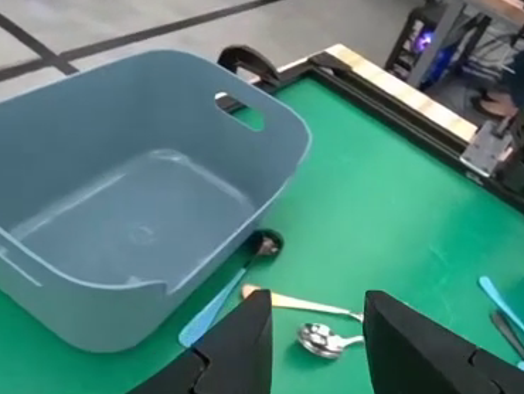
In this image, the grey-blue bin at pixel x=123, y=197 sits on the gripper's left.
